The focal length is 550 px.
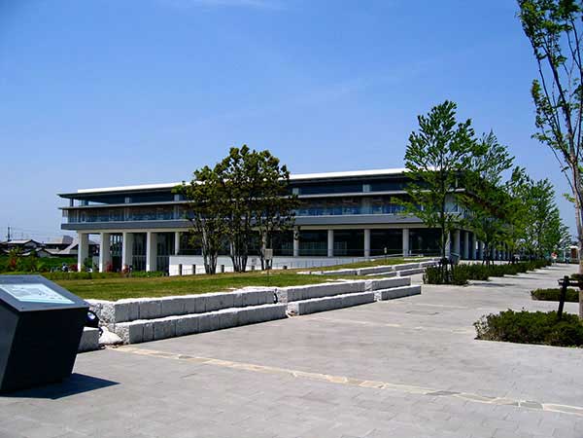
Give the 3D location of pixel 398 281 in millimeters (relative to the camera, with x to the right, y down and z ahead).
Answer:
(4676, 2729, 24078)

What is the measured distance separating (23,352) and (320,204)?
6163 cm

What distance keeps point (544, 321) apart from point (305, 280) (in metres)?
10.3

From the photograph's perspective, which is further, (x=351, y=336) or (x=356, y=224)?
(x=356, y=224)

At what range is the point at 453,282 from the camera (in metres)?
31.0

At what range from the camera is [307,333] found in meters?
12.5

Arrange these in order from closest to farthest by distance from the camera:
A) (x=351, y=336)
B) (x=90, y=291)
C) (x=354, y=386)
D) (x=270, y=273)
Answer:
(x=354, y=386)
(x=351, y=336)
(x=90, y=291)
(x=270, y=273)

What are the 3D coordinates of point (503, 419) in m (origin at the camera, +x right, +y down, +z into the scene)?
(2.40, 2.25, 6.24)

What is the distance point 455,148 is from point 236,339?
21.7 meters

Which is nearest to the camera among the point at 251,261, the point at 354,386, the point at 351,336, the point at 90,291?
the point at 354,386

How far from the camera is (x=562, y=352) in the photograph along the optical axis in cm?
1073

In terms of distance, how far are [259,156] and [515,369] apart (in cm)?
3805

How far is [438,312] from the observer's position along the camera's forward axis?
17641mm

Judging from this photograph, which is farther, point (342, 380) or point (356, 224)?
point (356, 224)

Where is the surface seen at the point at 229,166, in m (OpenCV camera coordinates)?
(-5.15, -4.34, 46.12)

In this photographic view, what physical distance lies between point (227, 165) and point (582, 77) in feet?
115

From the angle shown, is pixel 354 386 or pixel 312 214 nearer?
pixel 354 386

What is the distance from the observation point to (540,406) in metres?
6.81

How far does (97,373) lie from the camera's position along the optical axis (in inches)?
313

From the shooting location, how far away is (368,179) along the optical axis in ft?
215

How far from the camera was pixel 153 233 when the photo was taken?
78.6 meters

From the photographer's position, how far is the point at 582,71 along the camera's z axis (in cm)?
1342

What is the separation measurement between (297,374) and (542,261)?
65654 millimetres
